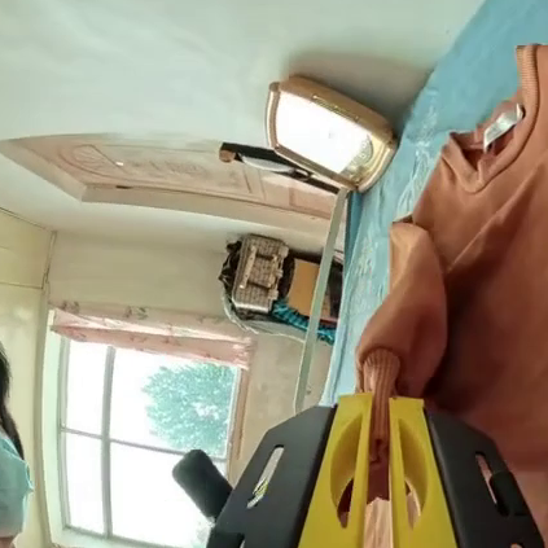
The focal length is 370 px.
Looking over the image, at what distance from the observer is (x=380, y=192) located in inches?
46.01

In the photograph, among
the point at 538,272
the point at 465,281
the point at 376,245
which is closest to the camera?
the point at 538,272

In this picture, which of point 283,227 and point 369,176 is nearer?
point 369,176

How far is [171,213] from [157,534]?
3.90m

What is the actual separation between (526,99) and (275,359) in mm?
3693

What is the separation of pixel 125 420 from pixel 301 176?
145.79 inches

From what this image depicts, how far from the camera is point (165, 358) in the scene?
160.83 inches

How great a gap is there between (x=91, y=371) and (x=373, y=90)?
4.36 metres

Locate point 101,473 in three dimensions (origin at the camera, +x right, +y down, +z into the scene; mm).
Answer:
(-2391, 2290, 4086)

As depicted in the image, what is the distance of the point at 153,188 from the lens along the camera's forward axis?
9.349 feet

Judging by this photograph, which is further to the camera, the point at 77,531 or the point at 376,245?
the point at 77,531

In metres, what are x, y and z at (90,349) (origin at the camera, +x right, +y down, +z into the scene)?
(-2.258, 0.731, 4.240)

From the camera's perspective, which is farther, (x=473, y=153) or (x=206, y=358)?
(x=206, y=358)

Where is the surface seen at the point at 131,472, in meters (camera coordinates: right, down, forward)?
(-1.940, 2.268, 4.055)

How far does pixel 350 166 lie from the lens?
1363mm

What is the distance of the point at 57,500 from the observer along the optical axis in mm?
4009

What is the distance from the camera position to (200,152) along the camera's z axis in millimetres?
1995

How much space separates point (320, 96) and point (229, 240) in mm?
2436

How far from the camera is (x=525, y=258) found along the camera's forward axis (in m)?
0.27

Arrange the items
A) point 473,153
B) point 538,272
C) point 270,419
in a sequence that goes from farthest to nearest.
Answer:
point 270,419 → point 473,153 → point 538,272

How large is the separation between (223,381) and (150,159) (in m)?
2.58

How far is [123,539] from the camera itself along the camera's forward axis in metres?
3.95

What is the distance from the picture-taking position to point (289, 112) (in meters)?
1.18
